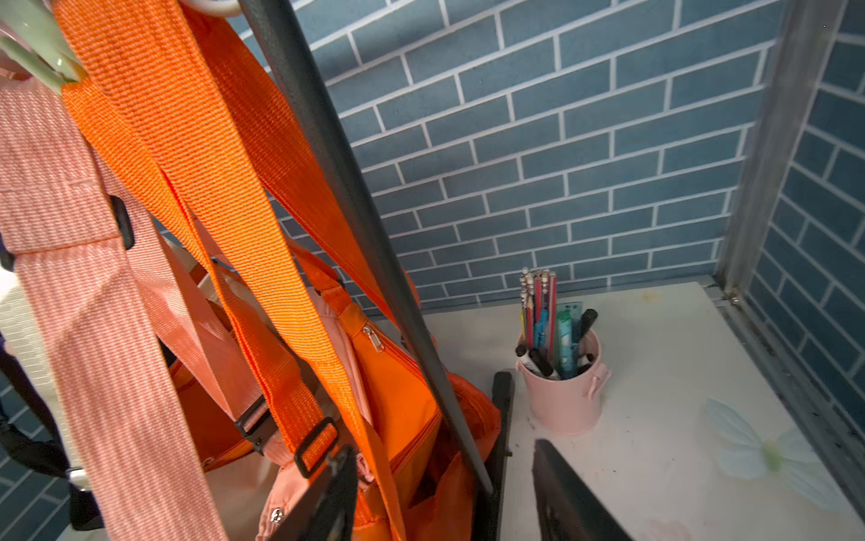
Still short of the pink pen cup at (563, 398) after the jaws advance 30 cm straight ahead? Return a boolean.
False
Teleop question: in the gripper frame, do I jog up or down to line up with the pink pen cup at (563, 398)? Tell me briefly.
Shift down.
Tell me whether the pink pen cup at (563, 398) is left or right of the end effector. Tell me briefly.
right
